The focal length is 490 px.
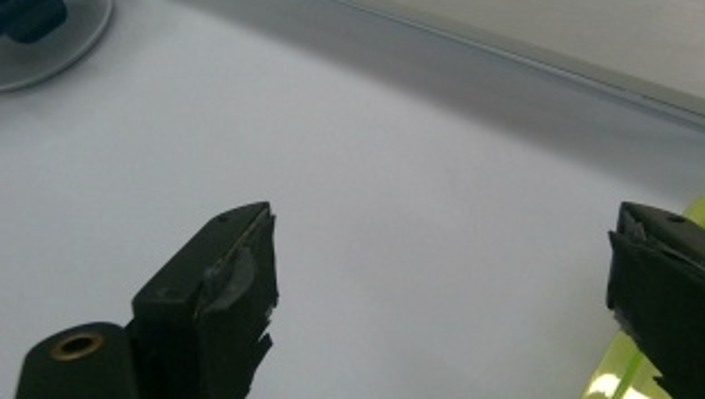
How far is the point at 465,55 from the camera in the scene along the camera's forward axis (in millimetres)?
269

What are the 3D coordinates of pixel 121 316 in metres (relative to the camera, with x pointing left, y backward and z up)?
(0.107, -0.239, -0.055)

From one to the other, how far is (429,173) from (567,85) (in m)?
0.085

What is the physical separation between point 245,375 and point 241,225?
0.026 metres

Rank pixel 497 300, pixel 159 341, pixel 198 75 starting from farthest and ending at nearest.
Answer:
pixel 198 75 > pixel 497 300 > pixel 159 341

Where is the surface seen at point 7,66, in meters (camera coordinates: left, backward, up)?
(0.237, -0.364, 0.092)

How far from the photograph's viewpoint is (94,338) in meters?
0.071

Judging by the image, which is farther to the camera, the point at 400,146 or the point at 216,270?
the point at 400,146

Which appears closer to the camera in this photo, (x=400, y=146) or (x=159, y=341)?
(x=159, y=341)

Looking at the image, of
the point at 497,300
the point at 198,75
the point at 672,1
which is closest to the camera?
the point at 497,300

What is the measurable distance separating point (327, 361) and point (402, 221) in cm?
7.0

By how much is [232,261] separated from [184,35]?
30.5 cm

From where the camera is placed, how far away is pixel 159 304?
0.227ft

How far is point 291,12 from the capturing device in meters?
0.331

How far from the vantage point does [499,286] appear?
19.6cm

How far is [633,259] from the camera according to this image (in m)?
0.086

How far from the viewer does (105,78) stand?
1.125 ft

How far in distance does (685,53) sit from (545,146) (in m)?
0.077

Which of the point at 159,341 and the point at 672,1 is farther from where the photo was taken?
the point at 672,1

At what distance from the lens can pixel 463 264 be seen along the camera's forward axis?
8.10 inches

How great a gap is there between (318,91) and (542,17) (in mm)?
128

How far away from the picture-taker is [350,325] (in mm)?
205

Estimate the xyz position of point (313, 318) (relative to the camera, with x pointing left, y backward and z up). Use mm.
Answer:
(16, -211, -51)
